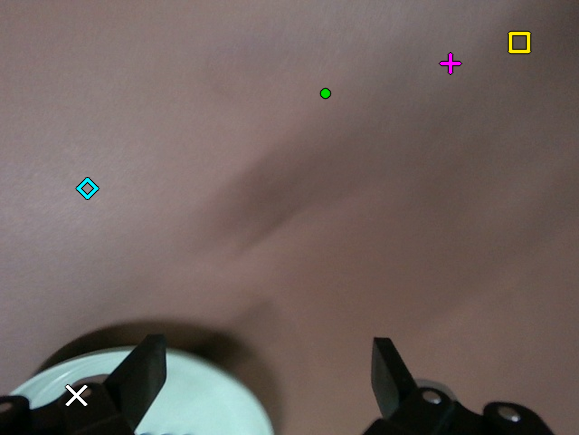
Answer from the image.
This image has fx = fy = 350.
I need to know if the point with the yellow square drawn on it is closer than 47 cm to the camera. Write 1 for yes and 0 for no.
1
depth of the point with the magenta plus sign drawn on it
About 23.5 cm.
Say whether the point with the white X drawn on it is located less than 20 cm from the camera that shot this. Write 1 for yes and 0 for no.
1
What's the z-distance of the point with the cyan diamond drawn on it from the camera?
About 21.5 cm.
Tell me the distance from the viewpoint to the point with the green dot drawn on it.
About 22.5 cm.
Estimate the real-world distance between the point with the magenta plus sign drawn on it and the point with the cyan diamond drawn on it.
About 25.0 cm.
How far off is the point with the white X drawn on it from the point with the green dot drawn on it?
About 20.0 cm.
